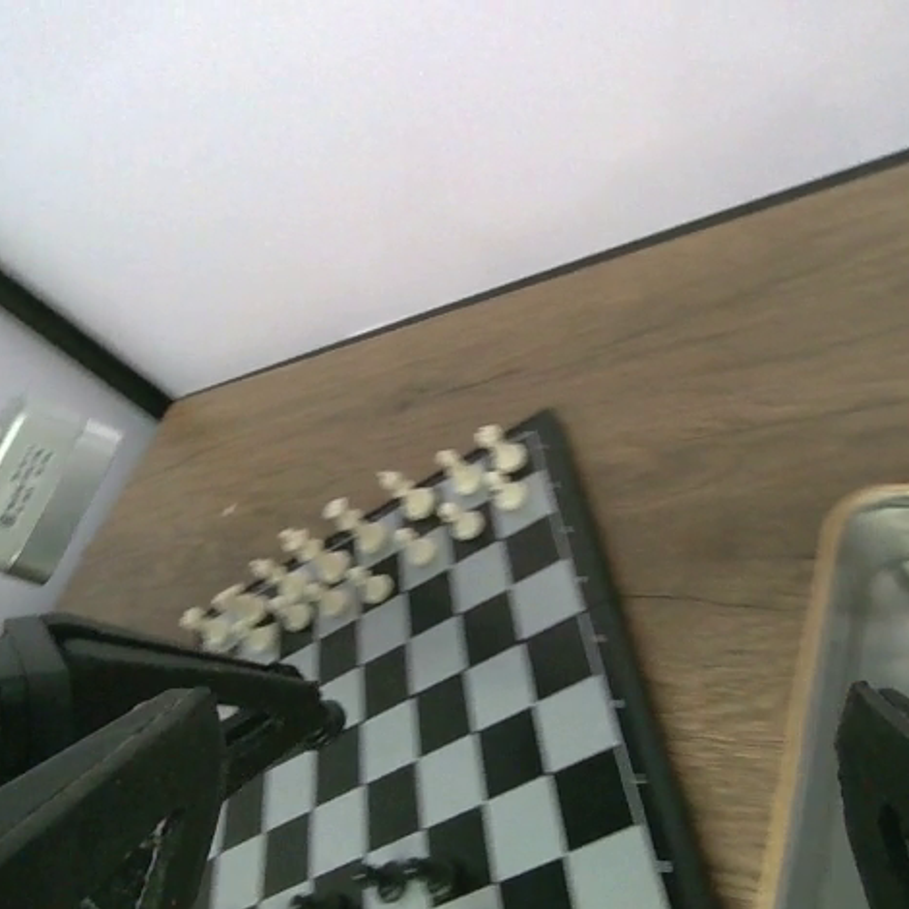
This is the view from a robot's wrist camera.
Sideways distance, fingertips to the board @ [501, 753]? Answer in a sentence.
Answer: The lateral move that lines the hand up with the board is 1.0 cm left.
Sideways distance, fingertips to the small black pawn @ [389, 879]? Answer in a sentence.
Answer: The lateral move that lines the hand up with the small black pawn @ [389, 879] is 5.6 cm left.
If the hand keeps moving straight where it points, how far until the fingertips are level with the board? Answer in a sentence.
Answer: For the fingertips to be even with the board, the arm must advance 16.7 cm.
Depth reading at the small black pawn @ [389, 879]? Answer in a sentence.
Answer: The camera sees the small black pawn @ [389, 879] at a depth of 31.0 cm.
